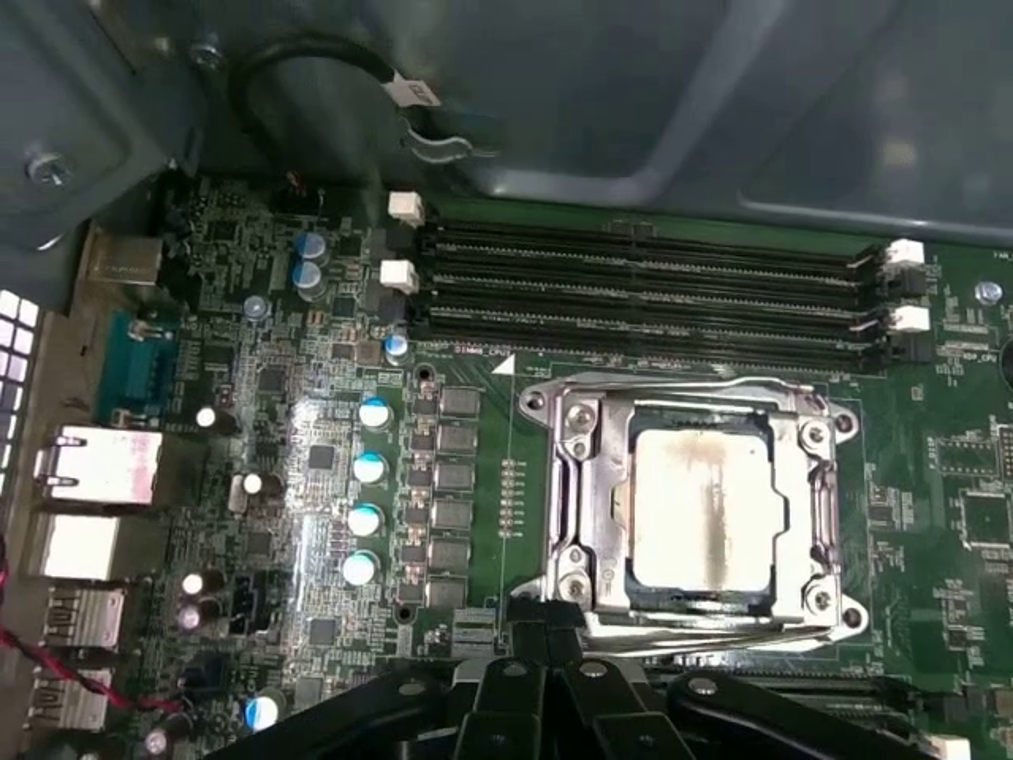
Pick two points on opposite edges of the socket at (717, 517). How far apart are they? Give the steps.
Physical size ≈ 8.4 cm
Endpoints: (549, 513), (838, 521)
Apparent size = sqrt((838 - 549)^2 + (521 - 513)^2) = 289 px
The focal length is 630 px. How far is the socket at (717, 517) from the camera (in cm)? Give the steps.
Distance = focal length * physical size / apparent size = 630 * 8.4 / 289 = 18.3 cm
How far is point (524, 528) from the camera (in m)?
0.18
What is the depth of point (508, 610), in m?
0.17
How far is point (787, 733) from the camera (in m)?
0.09
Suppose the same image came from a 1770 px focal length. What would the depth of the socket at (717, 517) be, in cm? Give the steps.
Distance = focal length * physical size / apparent size = 1770 * 8.4 / 289 = 51.4 cm
